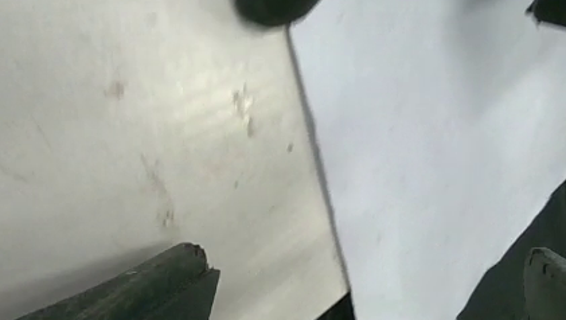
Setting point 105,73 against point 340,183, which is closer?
point 105,73

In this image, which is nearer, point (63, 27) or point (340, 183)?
point (63, 27)

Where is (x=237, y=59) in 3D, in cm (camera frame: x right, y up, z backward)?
(-1.2, 2.8, -17.0)

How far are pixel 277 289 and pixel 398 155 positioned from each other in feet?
0.252

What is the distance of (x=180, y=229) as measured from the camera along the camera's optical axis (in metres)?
0.161

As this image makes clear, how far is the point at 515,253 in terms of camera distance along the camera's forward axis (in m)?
0.317

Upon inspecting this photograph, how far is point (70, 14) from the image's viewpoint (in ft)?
0.453

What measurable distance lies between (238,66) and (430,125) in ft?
0.346

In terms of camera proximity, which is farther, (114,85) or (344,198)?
(344,198)

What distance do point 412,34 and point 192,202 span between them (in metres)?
0.117

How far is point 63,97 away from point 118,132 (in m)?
0.015

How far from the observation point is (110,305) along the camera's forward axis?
0.344 ft

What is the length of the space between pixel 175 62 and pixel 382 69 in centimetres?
8.9

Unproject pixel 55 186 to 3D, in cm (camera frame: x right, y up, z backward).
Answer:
(-4.9, -0.6, -13.8)

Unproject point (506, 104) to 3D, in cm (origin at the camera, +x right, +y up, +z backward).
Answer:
(11.8, 3.0, -29.5)

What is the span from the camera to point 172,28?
0.155 m

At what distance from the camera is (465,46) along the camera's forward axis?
25.9 centimetres

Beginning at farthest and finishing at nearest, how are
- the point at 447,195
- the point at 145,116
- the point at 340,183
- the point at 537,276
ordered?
the point at 447,195, the point at 340,183, the point at 145,116, the point at 537,276

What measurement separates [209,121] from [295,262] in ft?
0.188

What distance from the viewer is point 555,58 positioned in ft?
1.108

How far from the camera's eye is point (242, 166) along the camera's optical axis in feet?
0.572

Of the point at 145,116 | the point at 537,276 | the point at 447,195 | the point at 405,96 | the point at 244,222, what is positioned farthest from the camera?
the point at 447,195

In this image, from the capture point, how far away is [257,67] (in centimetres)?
17.5
